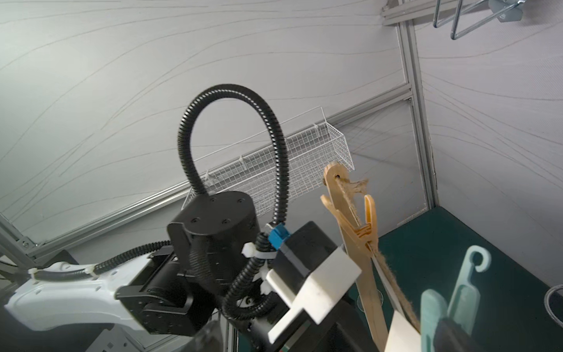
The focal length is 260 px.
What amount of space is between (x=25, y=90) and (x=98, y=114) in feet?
0.366

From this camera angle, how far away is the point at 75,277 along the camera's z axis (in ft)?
1.091

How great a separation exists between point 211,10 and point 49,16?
0.275 m

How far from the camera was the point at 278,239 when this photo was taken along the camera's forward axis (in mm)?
176

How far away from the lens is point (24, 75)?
0.585 meters

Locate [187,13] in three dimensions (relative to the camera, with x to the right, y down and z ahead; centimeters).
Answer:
(-18.1, -30.4, 58.2)

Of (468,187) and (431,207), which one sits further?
(431,207)

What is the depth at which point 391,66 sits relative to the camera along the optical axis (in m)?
0.666

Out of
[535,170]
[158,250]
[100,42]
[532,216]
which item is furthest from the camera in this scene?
[100,42]

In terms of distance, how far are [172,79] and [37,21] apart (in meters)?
0.217

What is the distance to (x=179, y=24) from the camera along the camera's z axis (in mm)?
586

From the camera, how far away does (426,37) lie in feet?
1.905

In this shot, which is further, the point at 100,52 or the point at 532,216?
the point at 100,52

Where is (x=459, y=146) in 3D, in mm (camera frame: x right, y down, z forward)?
(452, -69, 602)

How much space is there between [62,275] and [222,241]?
24.2cm

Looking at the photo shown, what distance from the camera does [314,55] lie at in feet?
2.080

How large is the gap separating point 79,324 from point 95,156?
1.213ft

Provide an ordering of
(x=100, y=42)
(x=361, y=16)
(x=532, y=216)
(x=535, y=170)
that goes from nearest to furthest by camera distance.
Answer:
1. (x=535, y=170)
2. (x=532, y=216)
3. (x=100, y=42)
4. (x=361, y=16)

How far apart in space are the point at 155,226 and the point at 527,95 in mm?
837

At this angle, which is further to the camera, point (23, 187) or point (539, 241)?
point (23, 187)

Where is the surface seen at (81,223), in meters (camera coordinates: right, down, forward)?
(-0.453, 0.105, 0.697)

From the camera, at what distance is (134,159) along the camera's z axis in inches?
26.04

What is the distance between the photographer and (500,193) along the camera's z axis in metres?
0.520
